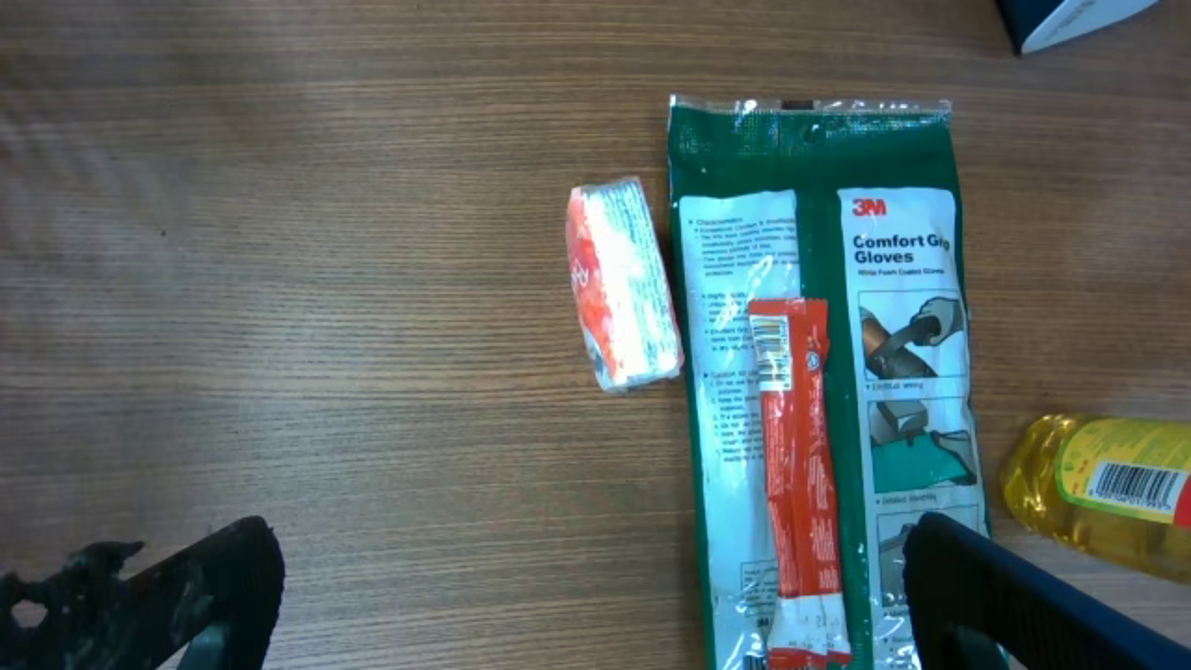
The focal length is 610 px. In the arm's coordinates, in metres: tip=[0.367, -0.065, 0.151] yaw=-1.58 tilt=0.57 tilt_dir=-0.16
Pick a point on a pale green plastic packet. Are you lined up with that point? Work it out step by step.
Pale green plastic packet: at (816, 211)
Spot straight below the gripper: (557, 458)
Offset right in the picture ~ 0.111 m
Offset up in the picture ~ 0.108 m
Picture right, in the arm's axes = (cos(yaw), sin(yaw)) = (cos(-1.58), sin(-1.58)) = (-0.009, -1.000)
Picture up, in the arm's axes = (-sin(yaw), cos(yaw)) = (1.000, -0.009)
Move = offset right * picture right + offset up * picture up = 0.111 * (-0.009, -1.000) + 0.108 * (1.000, -0.009) = (0.107, -0.112) m
Target = tip + move = (0.367, -0.065) + (0.107, -0.112) = (0.474, -0.177) m
Length of the move = sqrt(0.107**2 + (-0.112)**2) = 0.155 m
Lined up (within 0.02 m)? 0.155 >= 0.02, so no
